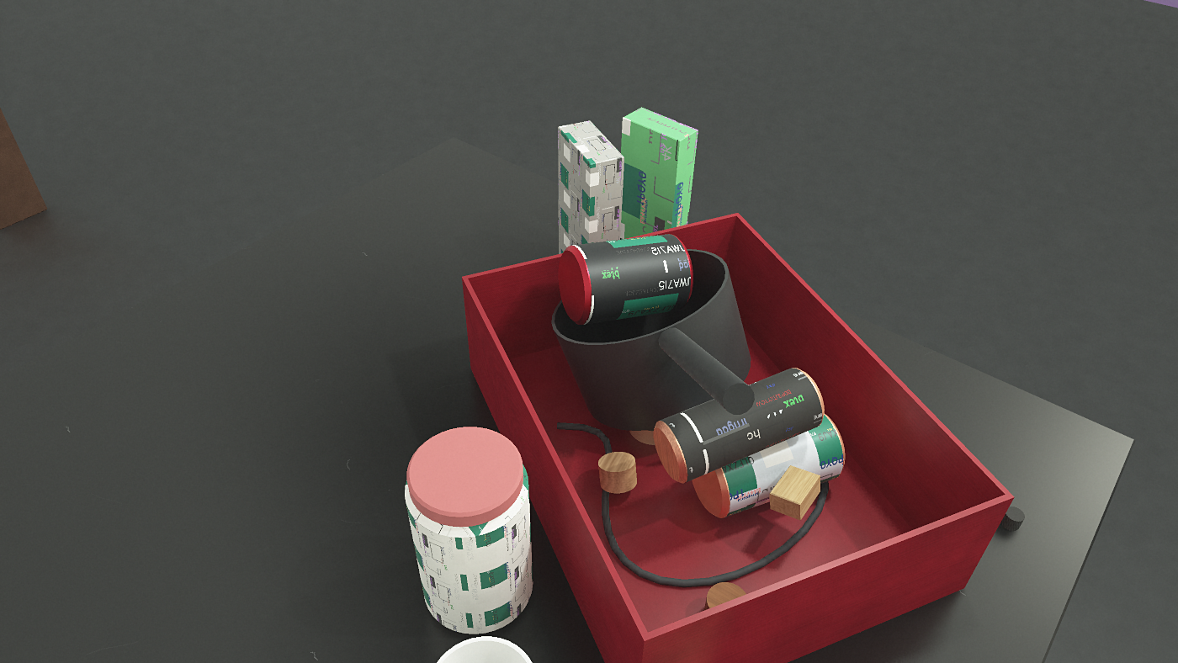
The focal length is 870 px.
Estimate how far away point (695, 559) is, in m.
0.724
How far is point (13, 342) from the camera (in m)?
2.249
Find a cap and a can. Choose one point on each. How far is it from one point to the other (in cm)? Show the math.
Cap: pixel (1013, 518), depth ≈ 74.9 cm
Can: pixel (624, 278), depth ≈ 77.8 cm
Difference across the image ≈ 39.5 cm
Depth difference = 77.8 - 74.9 = 2.9 cm
Distance = √(difference across the image² + depth difference²) = √(39.5² + 2.9²) = 39.6 cm
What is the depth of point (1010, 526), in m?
0.753
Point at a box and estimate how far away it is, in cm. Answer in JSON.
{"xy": [588, 186], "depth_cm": 88.1}
